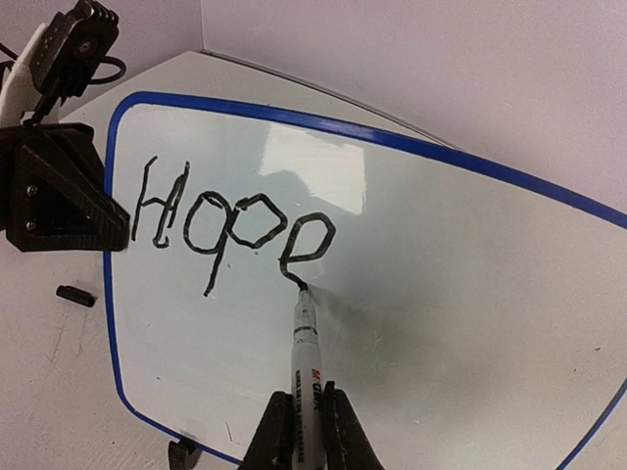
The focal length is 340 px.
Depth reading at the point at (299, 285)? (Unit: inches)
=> 5.7 inches.
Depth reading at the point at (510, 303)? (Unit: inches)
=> 5.0 inches.
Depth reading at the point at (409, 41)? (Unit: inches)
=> 16.7 inches.
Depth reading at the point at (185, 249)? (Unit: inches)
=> 6.1 inches.
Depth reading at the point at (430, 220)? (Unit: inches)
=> 4.9 inches.
